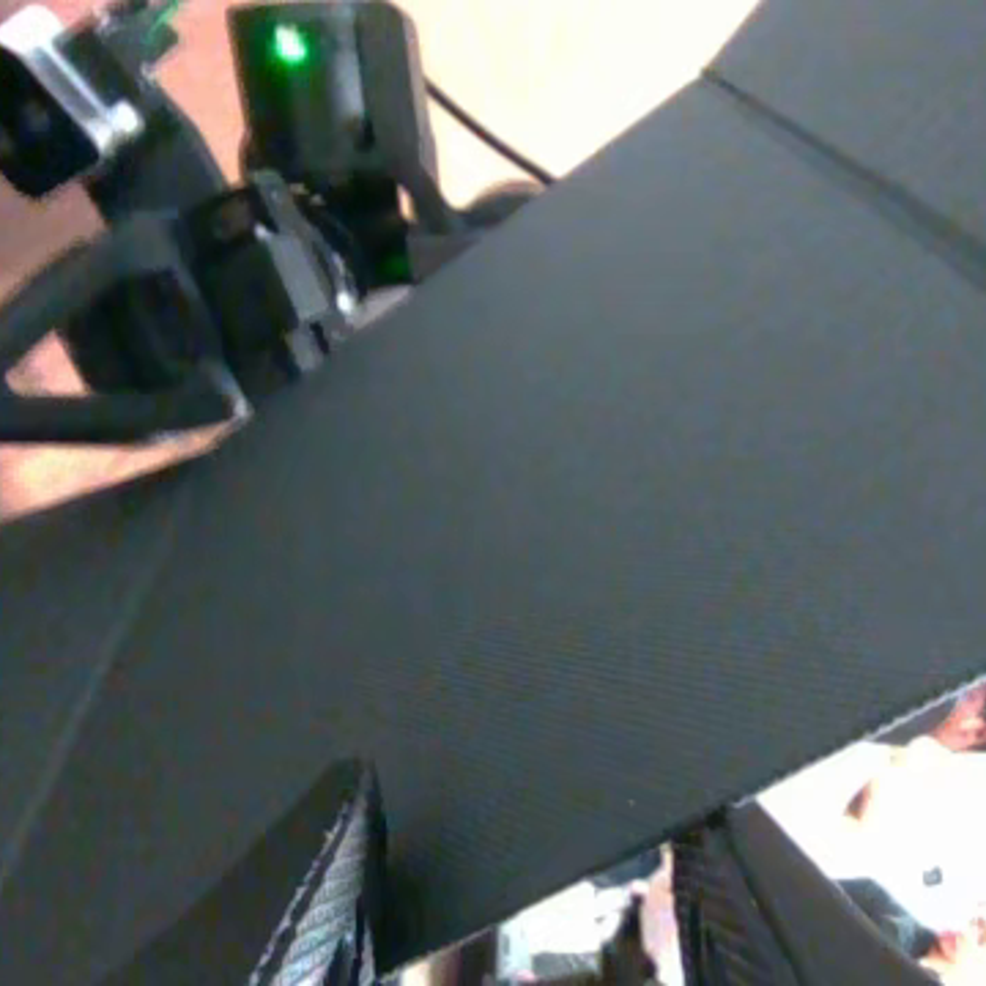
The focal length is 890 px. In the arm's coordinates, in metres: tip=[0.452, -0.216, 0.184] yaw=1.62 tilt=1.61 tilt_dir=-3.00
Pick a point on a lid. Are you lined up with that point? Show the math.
Lid: at (751, 494)
Going straight down, the gripper lands at: (525, 809)
Gap right in the picture ≈ -0.017 m, ignoring height (the point only appears right of the landing spot because of the viewpoint)
Gap up in the picture ≈ 0.022 m
Picture right, in the arm's axes = (cos(yaw), sin(yaw)) = (cos(1.62), sin(1.62)) = (-0.049, 0.999)
Picture up, in the arm's axes = (-sin(yaw), cos(yaw)) = (-0.999, -0.049)
Move = gap right × picture right + gap up × picture up = -0.017 × (-0.049, 0.999) + 0.022 × (-0.999, -0.049) = (-0.021, -0.018) m
Target = tip + move = (0.452, -0.216) + (-0.021, -0.018) = (0.431, -0.234) m
Distance to move = √((-0.021)² + (-0.018)²) = 0.028 m
Lined up (within 0.02 m)? 0.028 ≥ 0.02, so no
